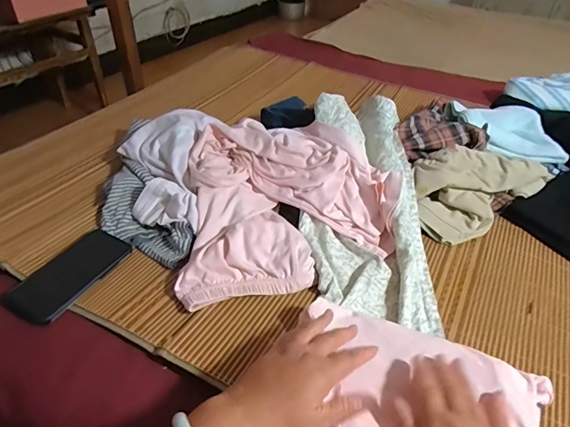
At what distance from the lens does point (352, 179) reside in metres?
0.715

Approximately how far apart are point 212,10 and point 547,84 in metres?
1.886

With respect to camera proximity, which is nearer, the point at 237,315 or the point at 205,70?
the point at 237,315

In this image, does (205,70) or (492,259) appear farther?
(205,70)

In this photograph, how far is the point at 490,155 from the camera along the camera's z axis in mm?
740

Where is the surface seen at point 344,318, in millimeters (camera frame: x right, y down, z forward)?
(74, 129, 509)

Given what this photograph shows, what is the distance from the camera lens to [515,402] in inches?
16.64

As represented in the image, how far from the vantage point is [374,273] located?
592 millimetres

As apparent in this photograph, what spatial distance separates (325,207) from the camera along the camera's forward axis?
66.1cm

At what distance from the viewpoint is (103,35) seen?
1864mm

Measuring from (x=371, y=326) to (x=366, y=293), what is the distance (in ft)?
0.241

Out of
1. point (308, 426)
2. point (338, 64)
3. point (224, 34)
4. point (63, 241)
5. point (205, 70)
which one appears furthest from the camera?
point (224, 34)

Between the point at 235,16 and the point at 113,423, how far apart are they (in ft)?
8.535

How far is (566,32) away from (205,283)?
59.65 inches

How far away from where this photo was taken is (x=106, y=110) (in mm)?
951

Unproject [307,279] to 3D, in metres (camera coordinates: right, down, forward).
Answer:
(0.032, 0.092, 0.581)

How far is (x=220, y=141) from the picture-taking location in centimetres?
75.5

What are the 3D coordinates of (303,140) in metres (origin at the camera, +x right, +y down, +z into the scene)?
(0.034, -0.132, 0.750)

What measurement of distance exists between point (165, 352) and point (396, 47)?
1.335 m

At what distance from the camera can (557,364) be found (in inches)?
19.96

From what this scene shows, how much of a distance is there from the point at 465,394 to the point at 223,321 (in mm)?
288

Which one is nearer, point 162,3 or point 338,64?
point 338,64

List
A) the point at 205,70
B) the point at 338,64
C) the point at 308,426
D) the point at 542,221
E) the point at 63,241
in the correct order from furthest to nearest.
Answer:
1. the point at 338,64
2. the point at 205,70
3. the point at 542,221
4. the point at 63,241
5. the point at 308,426
